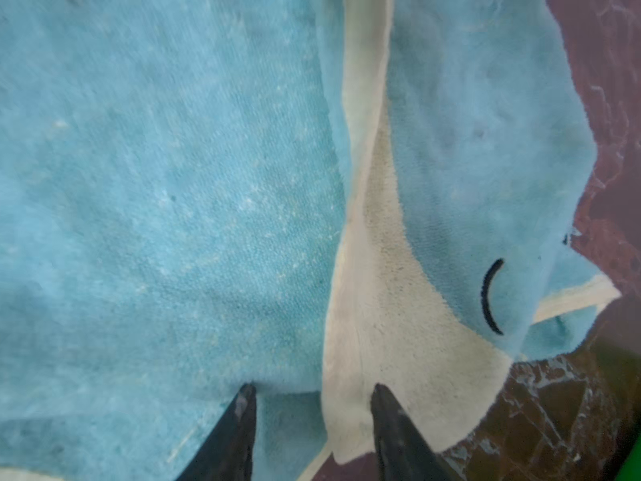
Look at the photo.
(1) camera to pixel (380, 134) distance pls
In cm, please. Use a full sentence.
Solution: Pixel (380, 134) appears at a camera distance of 11.8 centimeters.
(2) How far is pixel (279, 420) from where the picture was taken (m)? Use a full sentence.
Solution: The camera is separated from pixel (279, 420) by 0.112 meters.
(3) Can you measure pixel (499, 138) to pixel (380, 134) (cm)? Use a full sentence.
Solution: The estimated distance from pixel (380, 134) to pixel (499, 138) is 6.5 centimeters.
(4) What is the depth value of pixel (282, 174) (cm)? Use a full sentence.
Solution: Seen from the camera, pixel (282, 174) lies at a depth of 11.0 centimeters.
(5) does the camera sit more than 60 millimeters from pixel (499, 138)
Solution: Yes
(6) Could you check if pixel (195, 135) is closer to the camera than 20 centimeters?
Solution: Yes
